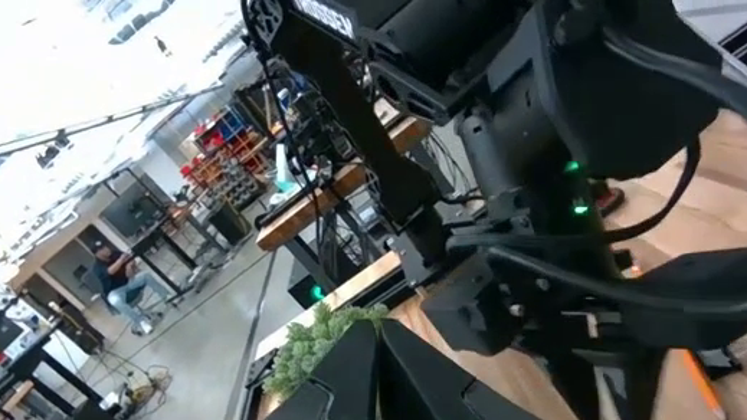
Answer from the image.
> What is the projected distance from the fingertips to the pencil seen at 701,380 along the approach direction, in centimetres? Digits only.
17.8
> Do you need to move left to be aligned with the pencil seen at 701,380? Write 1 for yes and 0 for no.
0
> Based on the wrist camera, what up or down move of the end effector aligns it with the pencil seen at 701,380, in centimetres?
down: 13.1
